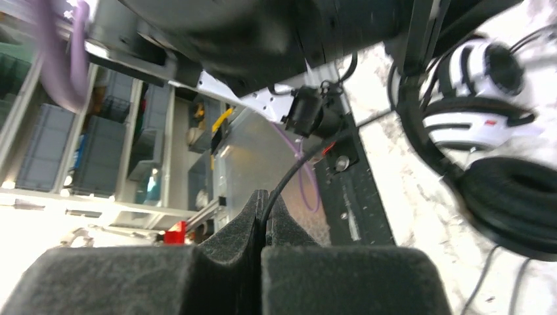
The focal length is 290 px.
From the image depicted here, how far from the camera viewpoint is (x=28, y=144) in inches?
67.79

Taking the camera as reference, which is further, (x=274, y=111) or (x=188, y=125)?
(x=188, y=125)

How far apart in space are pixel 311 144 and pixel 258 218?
0.550 m

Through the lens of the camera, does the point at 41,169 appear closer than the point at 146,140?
Yes

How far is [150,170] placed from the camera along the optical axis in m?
2.145

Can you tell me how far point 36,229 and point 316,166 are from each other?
6.533 ft

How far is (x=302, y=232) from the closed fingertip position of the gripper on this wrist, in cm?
6.2

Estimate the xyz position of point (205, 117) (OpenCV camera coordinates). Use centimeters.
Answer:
(-75.8, -42.0, 289.1)

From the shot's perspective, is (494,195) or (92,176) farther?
(92,176)

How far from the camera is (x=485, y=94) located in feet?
1.036

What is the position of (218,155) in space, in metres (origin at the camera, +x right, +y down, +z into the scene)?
(-0.220, -0.012, 1.019)

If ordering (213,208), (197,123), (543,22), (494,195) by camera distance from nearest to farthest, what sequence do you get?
(494,195)
(543,22)
(213,208)
(197,123)

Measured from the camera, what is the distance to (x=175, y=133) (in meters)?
2.870

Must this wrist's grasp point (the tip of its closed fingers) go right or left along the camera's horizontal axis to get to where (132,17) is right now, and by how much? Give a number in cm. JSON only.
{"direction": "left", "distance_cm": 7.8}

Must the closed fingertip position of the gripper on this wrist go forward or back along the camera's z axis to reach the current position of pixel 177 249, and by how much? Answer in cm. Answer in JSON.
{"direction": "back", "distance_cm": 11.5}

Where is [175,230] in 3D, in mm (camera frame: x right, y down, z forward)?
(-386, 265, 1051)

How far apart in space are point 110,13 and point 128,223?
2289mm

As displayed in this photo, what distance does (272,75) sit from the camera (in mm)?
168

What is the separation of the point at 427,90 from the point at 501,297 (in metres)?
0.265

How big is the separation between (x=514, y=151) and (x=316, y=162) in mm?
343

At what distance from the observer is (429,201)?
418 millimetres

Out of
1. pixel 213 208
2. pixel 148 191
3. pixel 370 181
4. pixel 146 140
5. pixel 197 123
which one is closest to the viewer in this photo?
pixel 370 181

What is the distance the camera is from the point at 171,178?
8.611 feet

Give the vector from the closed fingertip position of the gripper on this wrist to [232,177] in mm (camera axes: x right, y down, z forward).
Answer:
(-148, 40, 765)

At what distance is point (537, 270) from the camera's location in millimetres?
310

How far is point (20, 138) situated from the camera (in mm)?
1712

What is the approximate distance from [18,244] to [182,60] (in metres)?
2.175
